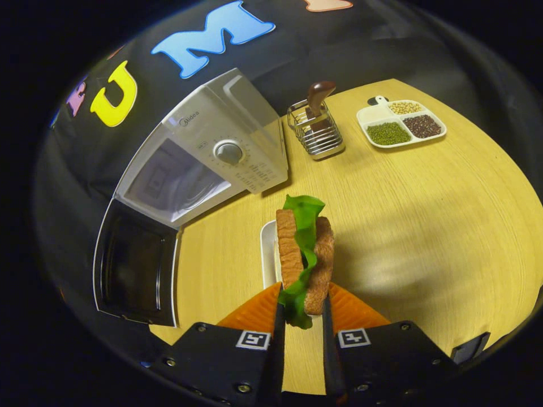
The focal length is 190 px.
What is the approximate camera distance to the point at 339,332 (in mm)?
61

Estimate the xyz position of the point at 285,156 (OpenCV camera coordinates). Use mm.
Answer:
(26, -107, 354)

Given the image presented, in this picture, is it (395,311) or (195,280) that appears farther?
(195,280)

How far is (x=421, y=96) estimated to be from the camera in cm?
23.1

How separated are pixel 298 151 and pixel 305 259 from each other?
0.305 m

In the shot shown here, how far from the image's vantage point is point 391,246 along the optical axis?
177mm

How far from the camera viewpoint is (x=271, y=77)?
0.400 m

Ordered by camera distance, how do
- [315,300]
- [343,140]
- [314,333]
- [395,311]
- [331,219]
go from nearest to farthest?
[315,300], [395,311], [314,333], [331,219], [343,140]

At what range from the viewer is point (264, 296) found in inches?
4.38

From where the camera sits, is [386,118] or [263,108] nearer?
[386,118]

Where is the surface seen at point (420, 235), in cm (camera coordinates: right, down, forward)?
(17.4, 4.3, 15.8)

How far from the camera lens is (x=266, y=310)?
95mm

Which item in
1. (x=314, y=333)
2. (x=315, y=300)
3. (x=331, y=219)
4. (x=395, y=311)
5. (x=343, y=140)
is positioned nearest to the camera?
(x=315, y=300)

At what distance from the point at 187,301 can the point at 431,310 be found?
1.631ft

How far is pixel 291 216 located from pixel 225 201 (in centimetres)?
33.1

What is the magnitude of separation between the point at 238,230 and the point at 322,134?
10.21 inches

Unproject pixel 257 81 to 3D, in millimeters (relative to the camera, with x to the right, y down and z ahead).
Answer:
(-60, -398, 412)

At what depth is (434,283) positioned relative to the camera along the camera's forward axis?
120mm

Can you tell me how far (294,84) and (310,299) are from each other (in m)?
0.561

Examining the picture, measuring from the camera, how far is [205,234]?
1.431ft

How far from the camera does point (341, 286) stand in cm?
19.1

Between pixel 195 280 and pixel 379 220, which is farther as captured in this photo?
pixel 195 280

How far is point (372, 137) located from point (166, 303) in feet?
2.205
